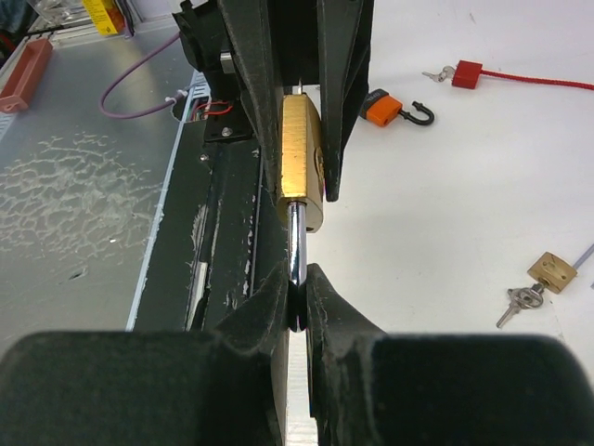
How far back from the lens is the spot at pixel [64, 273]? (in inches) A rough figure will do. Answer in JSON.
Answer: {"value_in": 17}
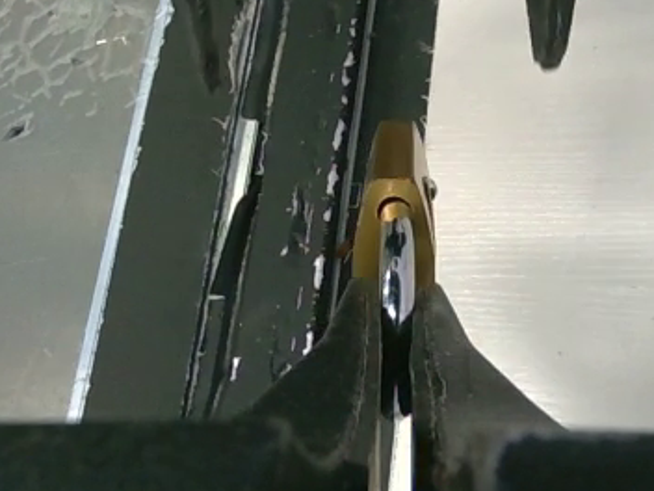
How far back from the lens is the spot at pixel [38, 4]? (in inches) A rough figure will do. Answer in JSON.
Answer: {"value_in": 19}
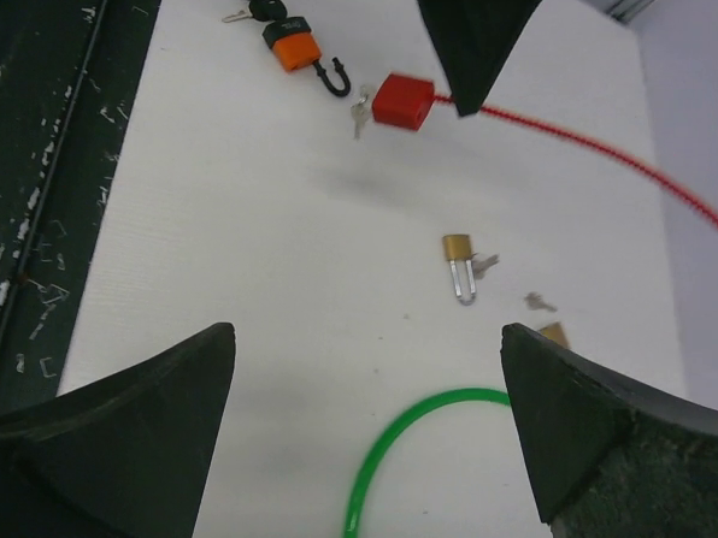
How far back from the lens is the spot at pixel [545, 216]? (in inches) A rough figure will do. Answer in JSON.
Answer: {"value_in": 22}
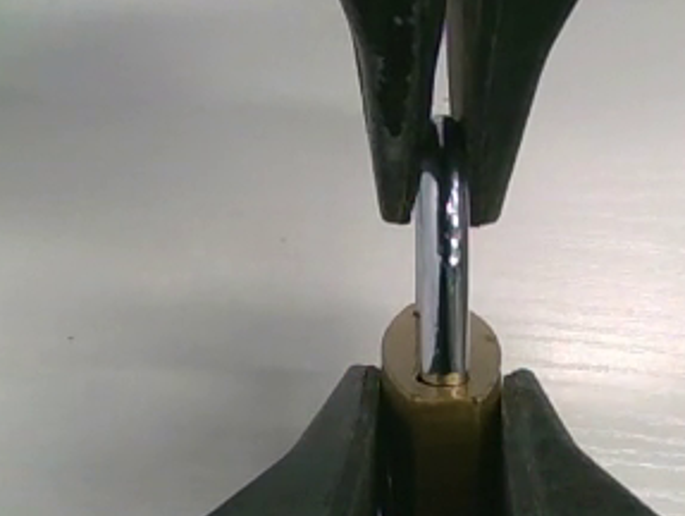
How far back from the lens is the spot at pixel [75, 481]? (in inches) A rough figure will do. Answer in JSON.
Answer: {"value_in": 7}
